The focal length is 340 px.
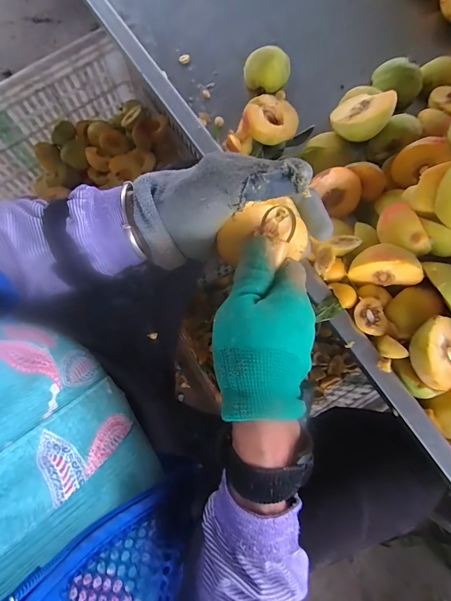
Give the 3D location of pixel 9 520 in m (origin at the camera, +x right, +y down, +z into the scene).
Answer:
(-0.103, 0.105, 0.162)

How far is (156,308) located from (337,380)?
47.1 centimetres

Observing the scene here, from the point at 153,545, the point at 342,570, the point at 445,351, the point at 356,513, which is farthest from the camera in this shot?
the point at 342,570

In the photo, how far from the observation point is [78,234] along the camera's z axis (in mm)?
254

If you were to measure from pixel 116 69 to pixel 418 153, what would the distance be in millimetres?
638

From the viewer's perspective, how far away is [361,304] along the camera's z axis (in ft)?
1.105

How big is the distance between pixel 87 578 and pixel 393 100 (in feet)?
1.561

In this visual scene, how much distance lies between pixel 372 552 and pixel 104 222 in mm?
836

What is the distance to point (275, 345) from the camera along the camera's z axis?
0.681ft

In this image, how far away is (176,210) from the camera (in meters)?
0.242

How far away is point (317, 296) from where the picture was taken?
0.344 metres

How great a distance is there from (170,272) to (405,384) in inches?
11.17

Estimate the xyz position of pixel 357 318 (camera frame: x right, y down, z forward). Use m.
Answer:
(0.131, 0.018, 0.336)

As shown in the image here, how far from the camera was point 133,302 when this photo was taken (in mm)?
413

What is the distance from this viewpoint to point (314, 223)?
0.264m

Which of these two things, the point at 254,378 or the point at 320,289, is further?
the point at 320,289

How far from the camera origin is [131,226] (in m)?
0.251

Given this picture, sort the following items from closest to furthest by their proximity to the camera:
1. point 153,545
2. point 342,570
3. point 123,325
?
point 153,545, point 123,325, point 342,570

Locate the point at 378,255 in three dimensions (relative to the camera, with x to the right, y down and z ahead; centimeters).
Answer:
(14.2, -4.1, 31.3)

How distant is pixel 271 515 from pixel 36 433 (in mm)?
145

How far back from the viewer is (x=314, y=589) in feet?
2.203

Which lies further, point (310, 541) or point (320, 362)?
point (320, 362)

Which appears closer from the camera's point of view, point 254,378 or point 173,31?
point 254,378
